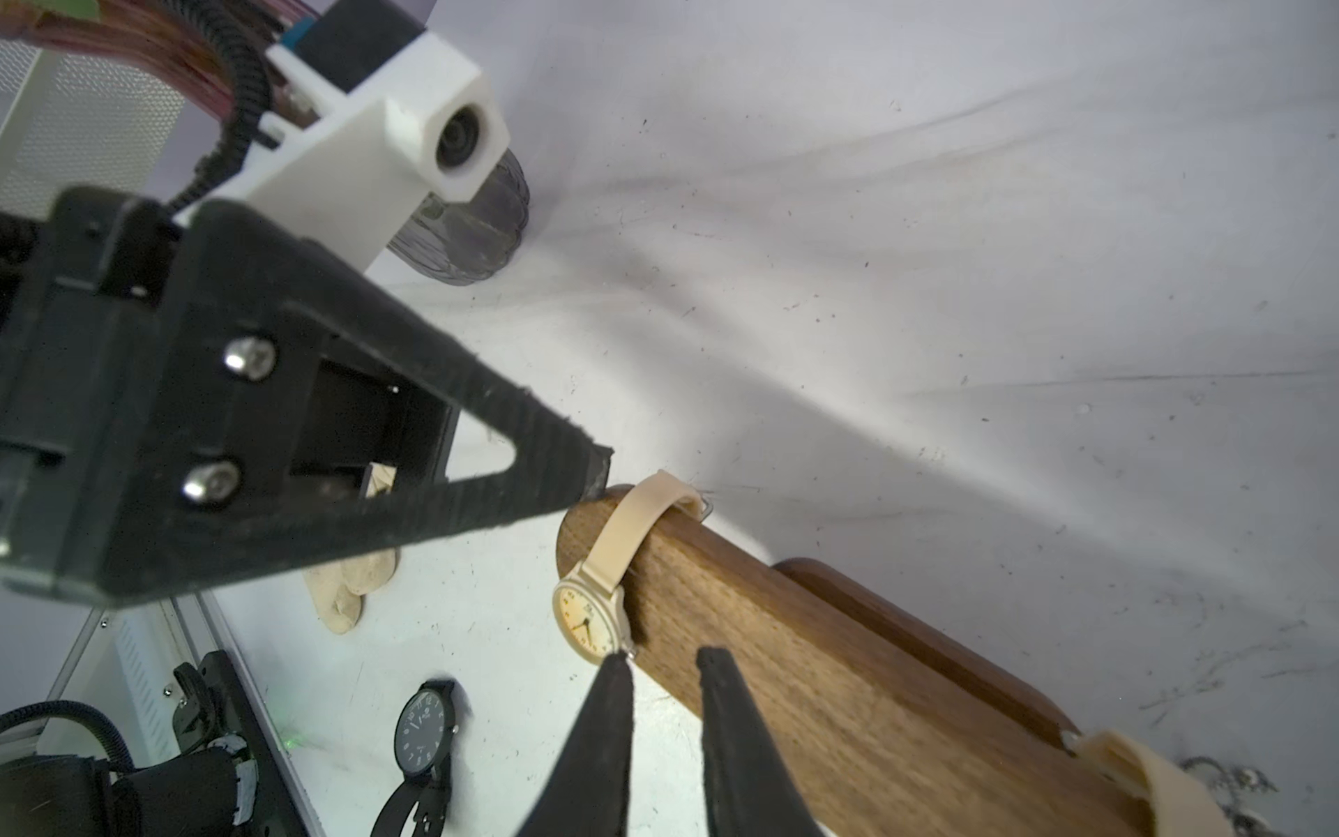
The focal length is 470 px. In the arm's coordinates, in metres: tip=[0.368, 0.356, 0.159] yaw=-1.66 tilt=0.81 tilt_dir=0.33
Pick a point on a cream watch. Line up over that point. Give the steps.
Cream watch: at (589, 615)
Spot straight below the gripper: (734, 632)
Offset right in the image: about -0.048 m
Offset up in the image: about 0.003 m
Image right, in the arm's axes = (cos(yaw), sin(yaw)) = (cos(-1.66), sin(-1.66)) = (-0.089, -0.996)
Image up, in the arm's axes = (-sin(yaw), cos(yaw)) = (0.996, -0.089)
Move = offset right * image right + offset up * image up = -0.048 * (-0.089, -0.996) + 0.003 * (0.996, -0.089) = (0.007, 0.048) m
Goal = tip + move = (0.368, 0.356) + (0.007, 0.048) = (0.375, 0.404) m
Distance to move = sqrt(0.007^2 + 0.048^2) = 0.049 m
Lined up before the move (within 0.02 m)? 0.049 >= 0.02, so no
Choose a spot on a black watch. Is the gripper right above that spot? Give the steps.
Black watch: at (425, 732)
Spot straight below the gripper: (734, 632)
Offset right in the image: about -0.209 m
Offset up in the image: about -0.076 m
Image right, in the arm's axes = (cos(yaw), sin(yaw)) = (cos(-1.66), sin(-1.66)) = (-0.089, -0.996)
Image up, in the arm's axes = (-sin(yaw), cos(yaw)) = (0.996, -0.089)
Move = offset right * image right + offset up * image up = -0.209 * (-0.089, -0.996) + (-0.076) * (0.996, -0.089) = (-0.057, 0.215) m
Goal = tip + move = (0.368, 0.356) + (-0.057, 0.215) = (0.311, 0.571) m
Distance to move = sqrt((-0.057)^2 + 0.215^2) = 0.222 m
Lined up (within 0.02 m)? 0.222 >= 0.02, so no
